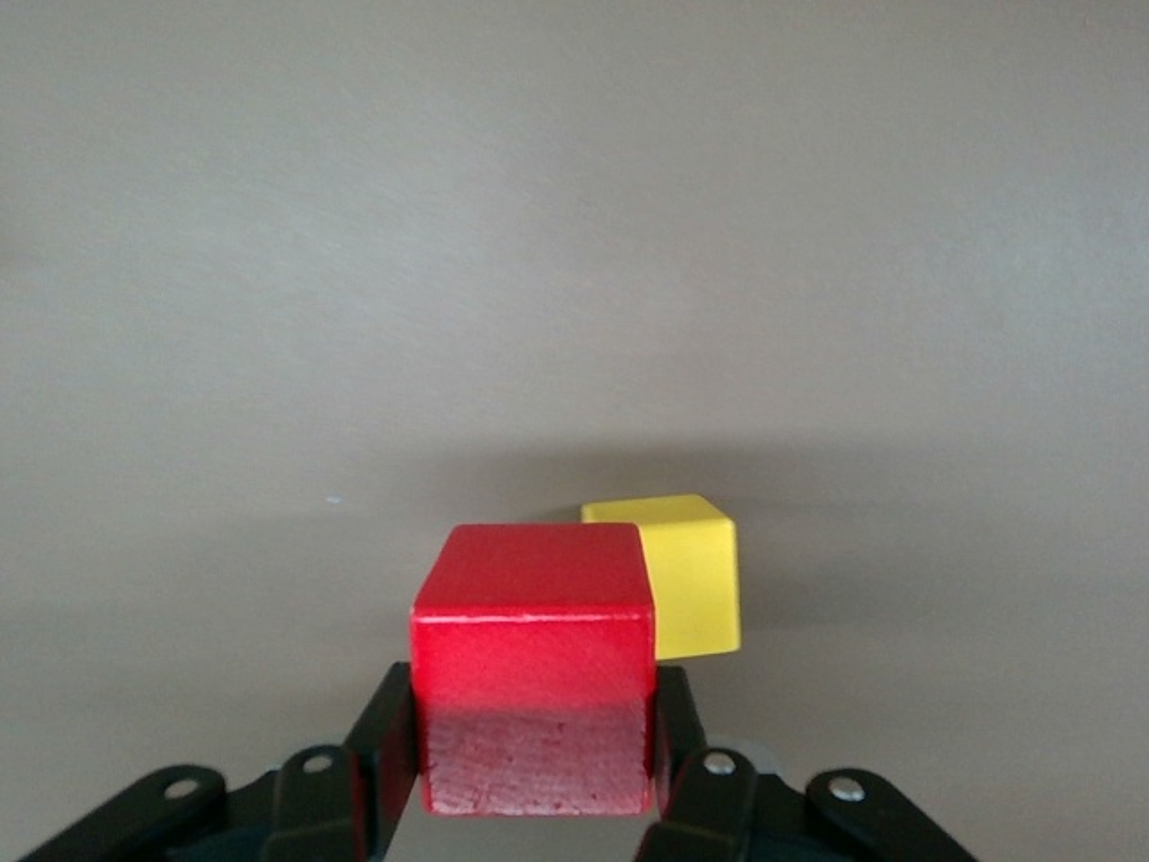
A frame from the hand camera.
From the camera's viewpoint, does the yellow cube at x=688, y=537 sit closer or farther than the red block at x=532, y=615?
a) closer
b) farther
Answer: b)
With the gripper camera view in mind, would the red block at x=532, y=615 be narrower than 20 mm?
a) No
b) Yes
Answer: a)
